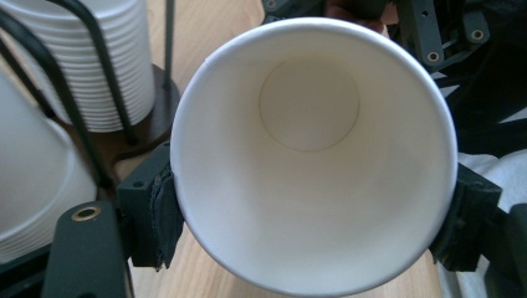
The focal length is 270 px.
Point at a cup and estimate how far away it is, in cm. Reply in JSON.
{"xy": [311, 154], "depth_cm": 12.5}
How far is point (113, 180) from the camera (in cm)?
19.1
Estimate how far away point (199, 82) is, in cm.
6.8
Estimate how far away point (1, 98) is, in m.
0.10
